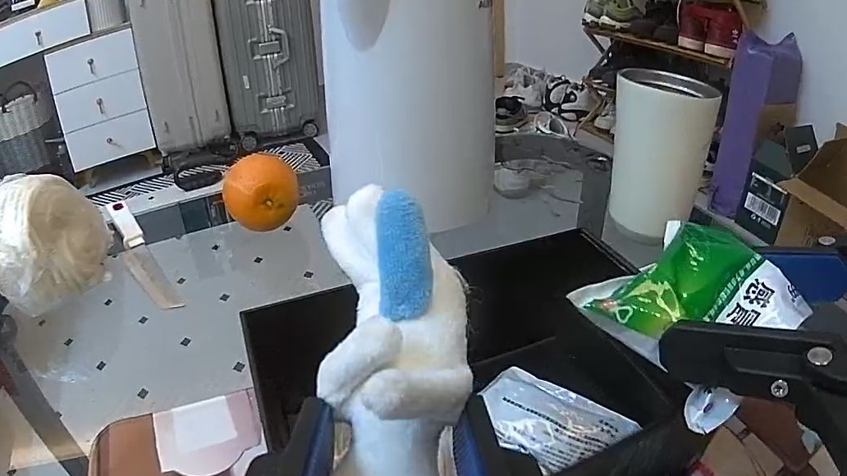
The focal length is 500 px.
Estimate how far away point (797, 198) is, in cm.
99.3
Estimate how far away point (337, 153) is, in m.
0.399
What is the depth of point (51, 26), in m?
1.270
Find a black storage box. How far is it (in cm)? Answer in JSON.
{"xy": [284, 348], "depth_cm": 21.6}
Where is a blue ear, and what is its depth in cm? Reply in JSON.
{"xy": [405, 258], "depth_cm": 12.2}
